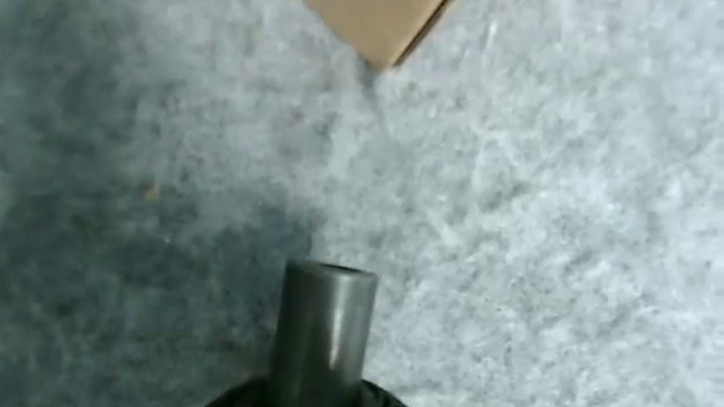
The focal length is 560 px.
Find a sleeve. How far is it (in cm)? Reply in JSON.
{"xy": [321, 343], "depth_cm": 11.1}
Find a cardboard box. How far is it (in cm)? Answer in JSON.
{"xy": [382, 19], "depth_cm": 13.1}
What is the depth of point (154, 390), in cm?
12.4
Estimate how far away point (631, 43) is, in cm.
17.8
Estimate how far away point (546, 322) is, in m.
0.157
